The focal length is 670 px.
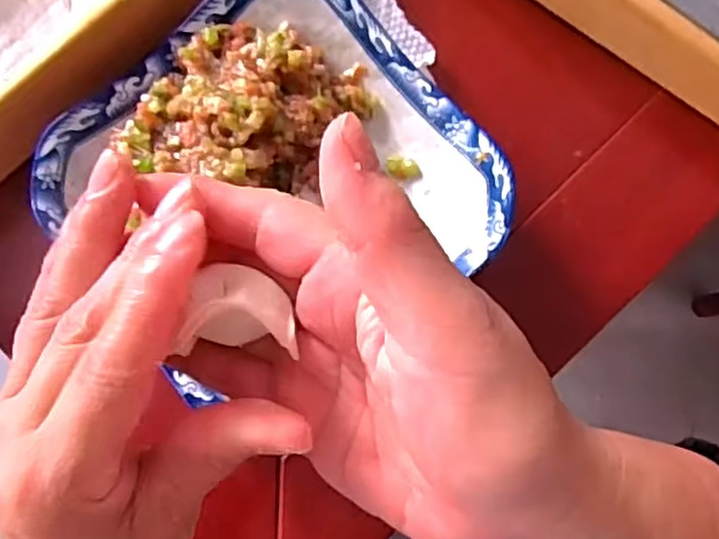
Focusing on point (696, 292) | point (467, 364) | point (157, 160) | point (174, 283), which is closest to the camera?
point (467, 364)

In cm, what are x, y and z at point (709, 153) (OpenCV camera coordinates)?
(18.1, -5.8, 35.9)

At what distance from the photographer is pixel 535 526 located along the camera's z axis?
17.9cm

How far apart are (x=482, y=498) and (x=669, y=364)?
0.98 metres

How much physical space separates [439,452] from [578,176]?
22.9cm

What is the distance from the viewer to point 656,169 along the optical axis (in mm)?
361

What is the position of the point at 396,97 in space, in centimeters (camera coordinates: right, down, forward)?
(1.8, -8.3, 34.2)

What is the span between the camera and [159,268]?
183 millimetres

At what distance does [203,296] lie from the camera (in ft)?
0.67

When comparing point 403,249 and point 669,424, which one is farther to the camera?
point 669,424

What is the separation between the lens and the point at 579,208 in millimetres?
353

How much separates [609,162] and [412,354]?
0.24 meters

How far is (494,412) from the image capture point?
162 millimetres

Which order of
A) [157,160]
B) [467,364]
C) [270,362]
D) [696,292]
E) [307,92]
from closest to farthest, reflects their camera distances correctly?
1. [467,364]
2. [270,362]
3. [157,160]
4. [307,92]
5. [696,292]

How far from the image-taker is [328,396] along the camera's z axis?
8.35 inches

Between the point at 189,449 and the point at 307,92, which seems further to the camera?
the point at 307,92

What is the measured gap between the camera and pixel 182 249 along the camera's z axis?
185mm

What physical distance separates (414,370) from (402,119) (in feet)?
0.66

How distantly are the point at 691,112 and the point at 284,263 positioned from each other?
25.9 cm

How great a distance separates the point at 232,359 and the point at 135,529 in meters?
0.06

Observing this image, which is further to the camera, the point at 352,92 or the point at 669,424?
the point at 669,424

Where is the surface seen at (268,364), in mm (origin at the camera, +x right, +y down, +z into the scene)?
(-30, 32, 223)

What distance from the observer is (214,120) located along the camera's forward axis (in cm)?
30.8
